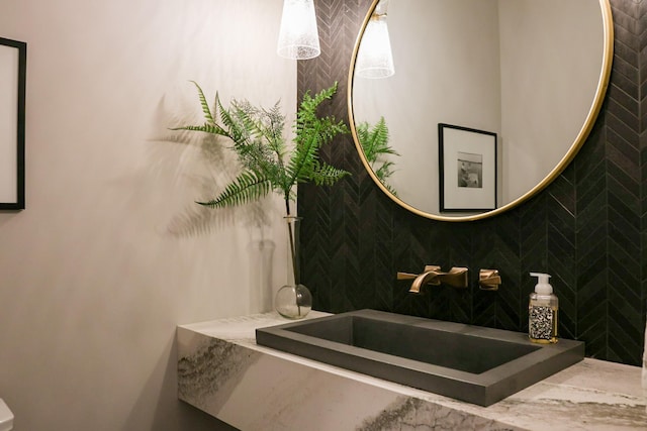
Actual length of the clear glass vase @ <293, 288>, please. A rough figure will do. -> 1ft
Estimate depth: the clear glass vase @ <293, 288>. A rough figure will do. -> 7ft
If I'm looking through this camera, how far away is the soap dispenser bottle @ <542, 312>? A rough figure will do. -> 6ft
